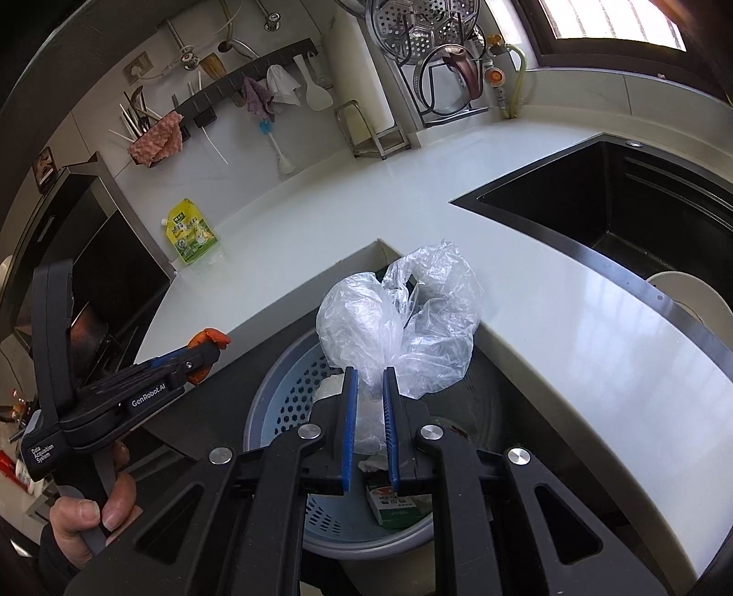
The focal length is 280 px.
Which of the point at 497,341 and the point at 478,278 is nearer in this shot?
the point at 497,341

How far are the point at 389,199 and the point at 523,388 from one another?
0.321m

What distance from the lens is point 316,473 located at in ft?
0.215

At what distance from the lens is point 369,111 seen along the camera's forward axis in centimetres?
50.5

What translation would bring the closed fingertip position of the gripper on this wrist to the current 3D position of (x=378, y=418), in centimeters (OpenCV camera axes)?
(0.4, 1.4, 0.1)

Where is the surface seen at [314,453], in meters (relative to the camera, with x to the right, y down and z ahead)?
(-0.016, 0.041, 0.074)

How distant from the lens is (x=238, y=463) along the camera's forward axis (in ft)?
0.215

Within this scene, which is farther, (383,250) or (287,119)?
(287,119)

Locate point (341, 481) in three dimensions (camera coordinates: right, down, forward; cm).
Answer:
(-0.7, 4.4, 6.4)

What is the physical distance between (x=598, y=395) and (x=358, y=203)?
0.406 metres

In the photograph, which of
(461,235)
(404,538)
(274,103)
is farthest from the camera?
(274,103)

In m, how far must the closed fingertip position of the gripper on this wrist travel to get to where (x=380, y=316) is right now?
0.035

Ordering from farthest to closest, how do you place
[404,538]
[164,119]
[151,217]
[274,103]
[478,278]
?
[151,217] > [274,103] > [164,119] > [478,278] > [404,538]

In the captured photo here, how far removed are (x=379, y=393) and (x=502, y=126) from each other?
0.706 meters

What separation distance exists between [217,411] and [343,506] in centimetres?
22.2

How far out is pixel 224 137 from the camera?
2.007 feet

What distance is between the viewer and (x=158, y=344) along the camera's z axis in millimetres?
392

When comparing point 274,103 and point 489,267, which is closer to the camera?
point 489,267

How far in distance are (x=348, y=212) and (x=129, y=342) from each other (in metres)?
0.630

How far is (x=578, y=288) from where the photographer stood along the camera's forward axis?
0.150 metres

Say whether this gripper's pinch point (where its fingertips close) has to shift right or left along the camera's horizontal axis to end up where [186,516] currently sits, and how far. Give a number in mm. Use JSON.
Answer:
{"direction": "left", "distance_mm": 46}

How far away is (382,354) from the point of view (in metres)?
0.127

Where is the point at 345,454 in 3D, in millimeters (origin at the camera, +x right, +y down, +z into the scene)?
(-6, 40, 73)

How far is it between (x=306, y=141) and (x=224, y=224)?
346 millimetres

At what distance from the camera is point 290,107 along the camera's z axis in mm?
626

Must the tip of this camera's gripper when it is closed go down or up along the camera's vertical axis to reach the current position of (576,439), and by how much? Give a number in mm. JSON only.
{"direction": "down", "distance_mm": 31}

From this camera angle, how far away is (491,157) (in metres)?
0.373
